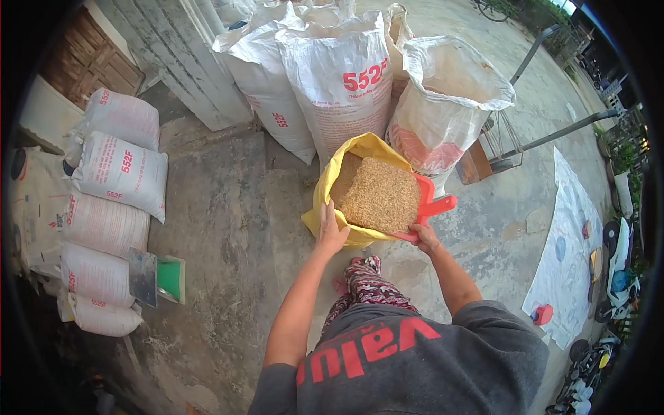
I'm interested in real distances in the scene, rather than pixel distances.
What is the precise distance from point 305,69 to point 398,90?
0.463 m

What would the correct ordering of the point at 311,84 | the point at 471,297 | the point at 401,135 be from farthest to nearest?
the point at 401,135 > the point at 311,84 > the point at 471,297

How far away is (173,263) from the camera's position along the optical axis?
1130 millimetres

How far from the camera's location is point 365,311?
1.469 feet

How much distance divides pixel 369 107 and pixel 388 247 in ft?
2.970

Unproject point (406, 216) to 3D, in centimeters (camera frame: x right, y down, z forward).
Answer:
(22.9, 1.2, 64.1)

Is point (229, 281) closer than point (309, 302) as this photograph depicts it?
No

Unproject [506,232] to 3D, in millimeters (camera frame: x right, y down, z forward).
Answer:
(1409, 164, 1294)

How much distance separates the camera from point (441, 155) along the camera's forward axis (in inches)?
28.41

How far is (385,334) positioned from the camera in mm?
249

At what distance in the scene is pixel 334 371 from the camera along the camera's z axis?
0.210 m

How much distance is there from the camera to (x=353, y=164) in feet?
3.071

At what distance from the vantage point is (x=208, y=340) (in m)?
1.118

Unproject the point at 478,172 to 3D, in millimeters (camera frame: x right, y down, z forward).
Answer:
(1140, -312, 1354)

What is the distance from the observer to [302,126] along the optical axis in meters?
1.089

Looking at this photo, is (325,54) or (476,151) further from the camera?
(476,151)

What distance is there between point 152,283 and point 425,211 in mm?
1396

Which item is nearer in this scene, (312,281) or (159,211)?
(312,281)

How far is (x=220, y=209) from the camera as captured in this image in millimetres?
1295

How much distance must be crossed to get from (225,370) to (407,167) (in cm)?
172.5

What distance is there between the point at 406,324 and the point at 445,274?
0.879 feet

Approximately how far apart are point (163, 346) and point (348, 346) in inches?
76.44

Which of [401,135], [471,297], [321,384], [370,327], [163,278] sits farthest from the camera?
[163,278]
